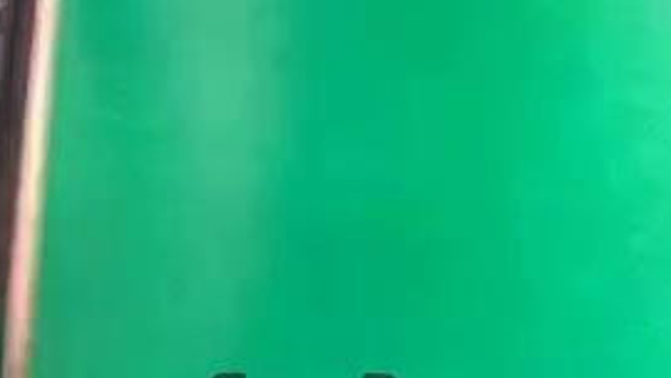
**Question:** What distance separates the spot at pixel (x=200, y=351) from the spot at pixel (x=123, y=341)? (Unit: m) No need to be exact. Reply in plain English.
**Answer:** Measured point to point, the spot at pixel (x=200, y=351) and the spot at pixel (x=123, y=341) are 0.03 meters apart.

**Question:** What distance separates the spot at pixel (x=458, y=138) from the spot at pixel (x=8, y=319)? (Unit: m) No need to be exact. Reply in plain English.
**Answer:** Measured point to point, the spot at pixel (x=458, y=138) and the spot at pixel (x=8, y=319) are 0.21 meters apart.

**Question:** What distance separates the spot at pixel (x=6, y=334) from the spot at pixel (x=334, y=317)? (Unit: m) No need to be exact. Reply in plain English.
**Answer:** Measured point to point, the spot at pixel (x=6, y=334) and the spot at pixel (x=334, y=317) are 0.13 meters apart.

